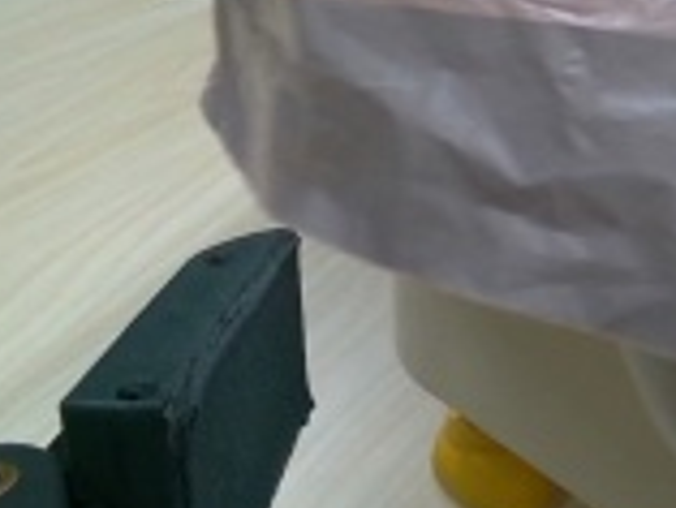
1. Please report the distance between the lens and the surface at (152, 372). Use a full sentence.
From the viewpoint of this photo, the surface at (152, 372) is 7.9 centimeters away.
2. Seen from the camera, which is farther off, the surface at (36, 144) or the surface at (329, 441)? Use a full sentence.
Between the surface at (36, 144) and the surface at (329, 441), the greater distance from the camera belongs to the surface at (36, 144).
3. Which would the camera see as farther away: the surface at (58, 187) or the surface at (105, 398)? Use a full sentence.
Looking at the surface at (58, 187) and the surface at (105, 398), the one further back is the surface at (58, 187).
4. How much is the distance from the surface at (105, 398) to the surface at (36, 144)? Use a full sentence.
The real-world distance between the surface at (105, 398) and the surface at (36, 144) is approximately 41.3 centimeters.
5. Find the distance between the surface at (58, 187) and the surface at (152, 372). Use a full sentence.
As the crow flies, the surface at (58, 187) to the surface at (152, 372) is 38.3 centimeters.
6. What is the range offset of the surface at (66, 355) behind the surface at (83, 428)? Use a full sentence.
Subtracting the depth of the surface at (83, 428) from that of the surface at (66, 355) gives 29.9 centimeters.
